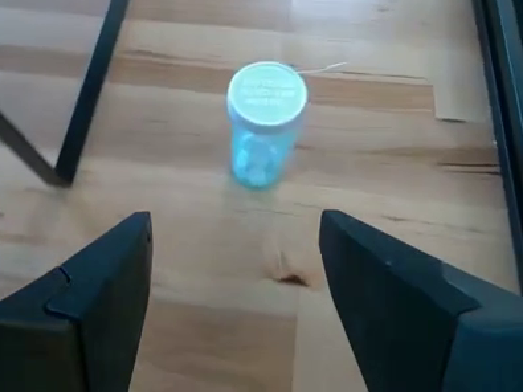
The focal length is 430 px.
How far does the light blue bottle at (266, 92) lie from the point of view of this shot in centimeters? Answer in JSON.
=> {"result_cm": 14.6}
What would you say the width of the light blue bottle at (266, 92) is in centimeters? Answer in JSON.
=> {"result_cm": 2.3}
